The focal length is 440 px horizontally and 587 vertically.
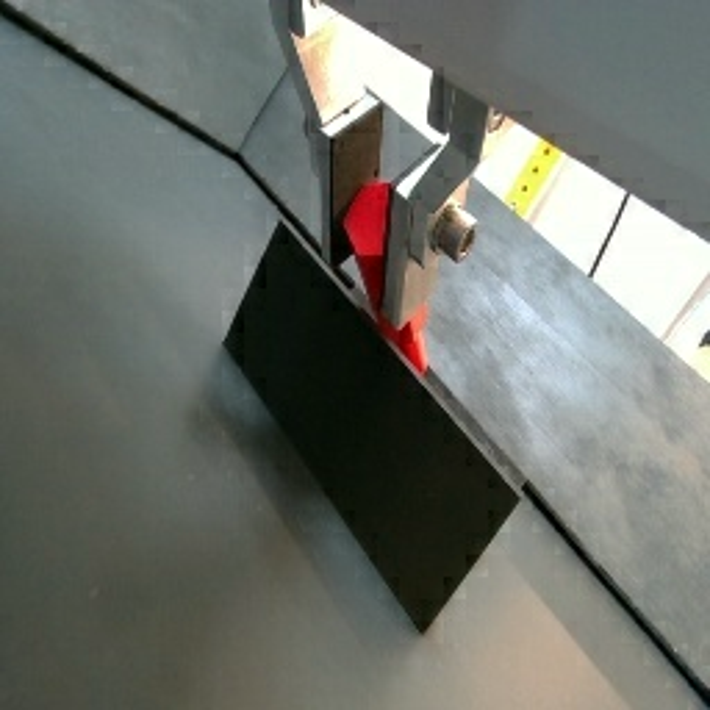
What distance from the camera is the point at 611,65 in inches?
2.36

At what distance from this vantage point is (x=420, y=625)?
145 mm

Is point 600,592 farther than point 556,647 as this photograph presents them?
Yes

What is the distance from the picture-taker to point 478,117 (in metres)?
0.096

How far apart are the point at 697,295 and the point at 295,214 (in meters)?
0.428

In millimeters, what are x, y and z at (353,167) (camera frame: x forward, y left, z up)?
(136, -2, 45)

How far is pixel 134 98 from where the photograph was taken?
38.5 cm

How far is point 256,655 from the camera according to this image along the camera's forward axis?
0.100 meters

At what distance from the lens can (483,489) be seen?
0.136 metres

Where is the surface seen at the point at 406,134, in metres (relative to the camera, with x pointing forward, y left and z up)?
(0.521, -0.071, 0.202)

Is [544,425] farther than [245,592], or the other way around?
[544,425]

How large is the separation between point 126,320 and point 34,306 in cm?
2.9

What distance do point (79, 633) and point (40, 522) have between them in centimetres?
2.1

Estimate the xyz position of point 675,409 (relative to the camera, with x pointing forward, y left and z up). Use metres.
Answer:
(0.374, -0.285, -0.033)

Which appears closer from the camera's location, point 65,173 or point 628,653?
point 65,173

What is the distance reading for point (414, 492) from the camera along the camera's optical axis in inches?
5.80

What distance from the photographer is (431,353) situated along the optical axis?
15.55 inches

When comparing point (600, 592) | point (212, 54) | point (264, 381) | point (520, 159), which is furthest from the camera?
point (520, 159)

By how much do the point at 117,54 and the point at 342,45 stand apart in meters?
0.336

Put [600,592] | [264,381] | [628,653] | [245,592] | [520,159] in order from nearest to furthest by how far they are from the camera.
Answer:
[245,592]
[264,381]
[628,653]
[600,592]
[520,159]

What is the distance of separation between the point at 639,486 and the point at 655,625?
78 millimetres

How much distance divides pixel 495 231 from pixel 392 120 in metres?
0.170

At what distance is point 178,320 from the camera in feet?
0.588
